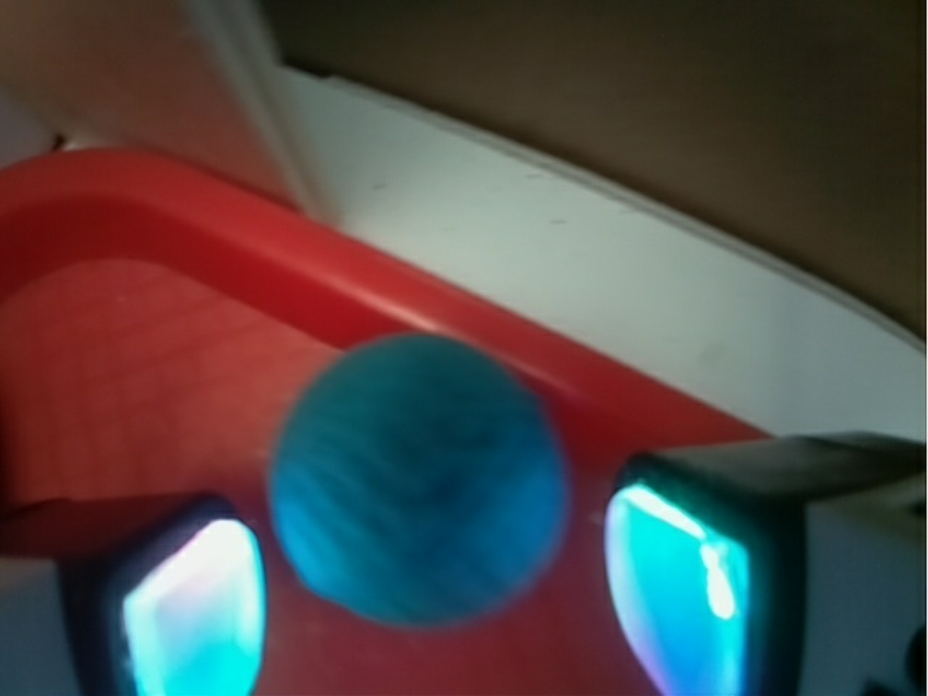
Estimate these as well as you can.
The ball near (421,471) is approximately 1.5 inches in width.
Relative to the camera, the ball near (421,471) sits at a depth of 2.1 inches.
